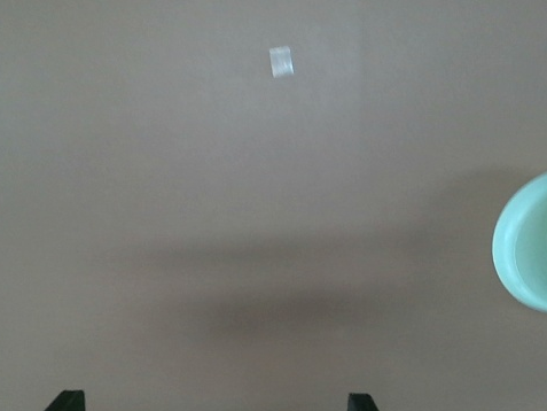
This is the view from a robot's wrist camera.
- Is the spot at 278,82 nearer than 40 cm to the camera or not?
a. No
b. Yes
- a.
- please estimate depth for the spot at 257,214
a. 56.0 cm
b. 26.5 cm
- a.
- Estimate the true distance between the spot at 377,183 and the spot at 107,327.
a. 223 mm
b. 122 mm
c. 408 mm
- c.
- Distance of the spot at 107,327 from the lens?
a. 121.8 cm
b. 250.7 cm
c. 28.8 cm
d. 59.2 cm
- d.
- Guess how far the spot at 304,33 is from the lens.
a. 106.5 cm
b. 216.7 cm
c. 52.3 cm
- c.
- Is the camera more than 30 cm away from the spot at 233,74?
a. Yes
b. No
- a.
